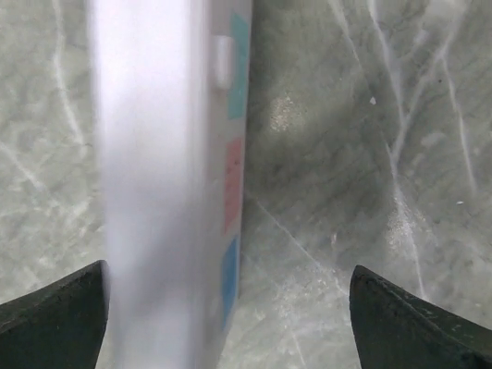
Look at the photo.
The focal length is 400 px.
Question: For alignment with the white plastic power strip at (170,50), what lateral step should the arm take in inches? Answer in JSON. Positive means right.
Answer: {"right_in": -0.5}

